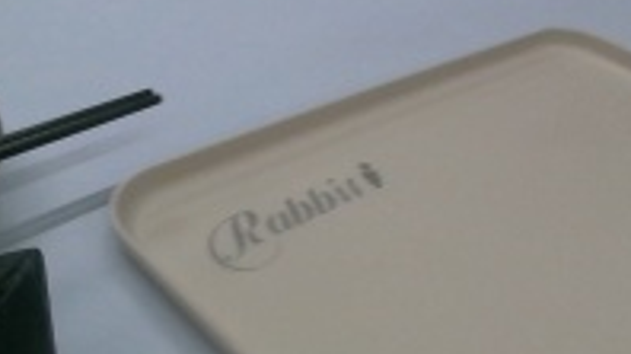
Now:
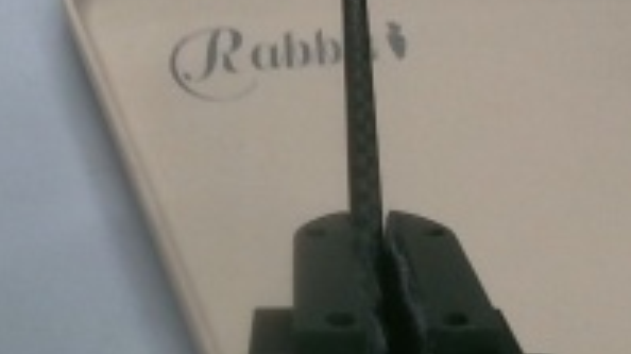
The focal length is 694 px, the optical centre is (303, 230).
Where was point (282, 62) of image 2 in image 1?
[292, 222]
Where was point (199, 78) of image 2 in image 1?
[236, 256]
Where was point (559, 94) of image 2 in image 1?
[510, 170]
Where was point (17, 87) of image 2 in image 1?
[107, 311]
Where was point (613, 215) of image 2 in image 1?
[594, 246]
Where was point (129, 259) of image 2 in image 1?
out of view
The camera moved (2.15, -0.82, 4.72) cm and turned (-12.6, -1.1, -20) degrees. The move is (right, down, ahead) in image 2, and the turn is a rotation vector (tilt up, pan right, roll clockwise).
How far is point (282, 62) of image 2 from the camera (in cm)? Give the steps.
Match in image 1: (292, 222)
Lens distortion: small
Corrected for the turn = (292, 222) rotated by (12.6, 1.1, 20) degrees = (335, 69)
Disparity in x = 335 - 282 = 53 px
Pixels from centre = 335 - 303 = 32 px
Depth = (focal length * move right - pixels from centre * move ahead) / disparity = (694 * 2.15 - 32 * 4.72) / 53 = (1492.1 - 151.04) / 53 = 1341.06 / 53 = 25.3 cm
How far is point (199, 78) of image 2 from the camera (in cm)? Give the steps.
Match in image 1: (236, 256)
Lens distortion: small
Corrected for the turn = (236, 256) rotated by (12.6, 1.1, 20) degrees = (270, 82)
Disparity in x = 270 - 199 = 71 px
Pixels from centre = 270 - 303 = -33 px
Depth = (focal length * move right - pixels from centre * move ahead) / disparity = (694 * 2.15 - (-33) * 4.72) / 71 = (1492.1 - (-155.76)) / 71 = 1647.86 / 71 = 23.2 cm
